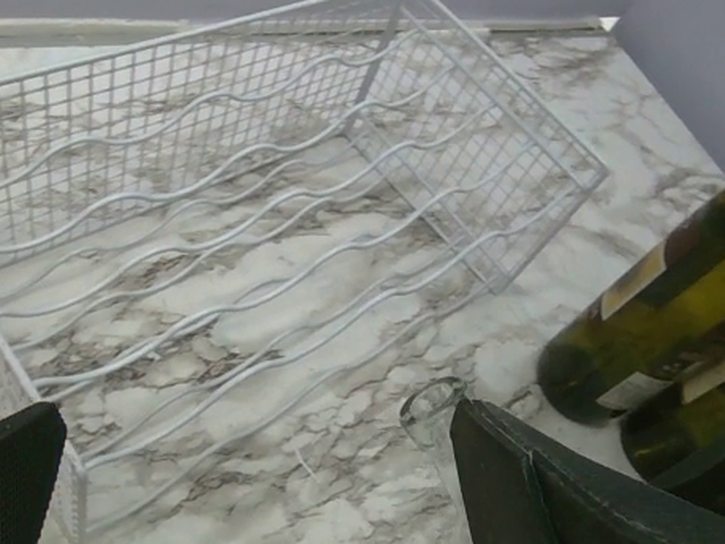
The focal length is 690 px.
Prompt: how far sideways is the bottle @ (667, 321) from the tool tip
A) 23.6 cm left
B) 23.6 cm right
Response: B

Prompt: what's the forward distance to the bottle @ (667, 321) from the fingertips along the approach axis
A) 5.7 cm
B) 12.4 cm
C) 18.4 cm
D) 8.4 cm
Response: C

